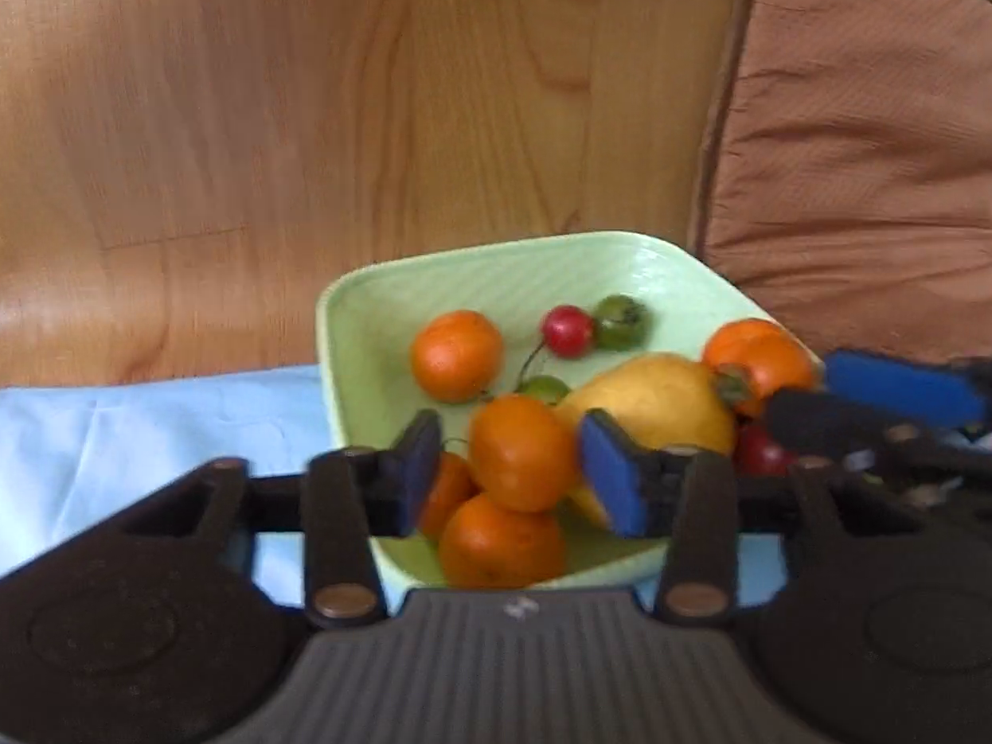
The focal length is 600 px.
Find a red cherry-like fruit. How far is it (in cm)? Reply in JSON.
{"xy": [566, 327], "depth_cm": 28.0}
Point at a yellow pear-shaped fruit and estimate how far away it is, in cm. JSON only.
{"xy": [651, 403], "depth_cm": 17.3}
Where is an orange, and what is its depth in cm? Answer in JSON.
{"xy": [521, 452], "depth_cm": 15.7}
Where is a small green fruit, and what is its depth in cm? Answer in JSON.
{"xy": [619, 322], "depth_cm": 28.3}
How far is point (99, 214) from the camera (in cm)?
25.0
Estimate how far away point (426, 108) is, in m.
0.273
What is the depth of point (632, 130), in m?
0.309
